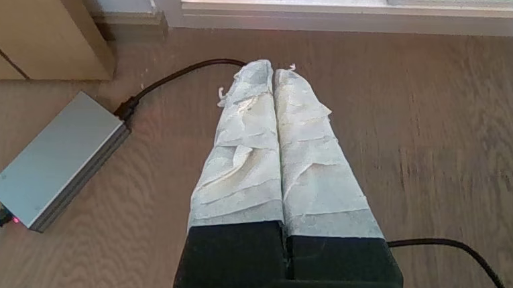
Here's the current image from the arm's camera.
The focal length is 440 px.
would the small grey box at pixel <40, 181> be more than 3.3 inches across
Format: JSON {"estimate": true}
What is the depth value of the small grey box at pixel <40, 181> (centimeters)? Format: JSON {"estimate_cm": 67.5}
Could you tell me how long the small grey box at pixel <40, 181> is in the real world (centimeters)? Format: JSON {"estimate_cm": 20.7}
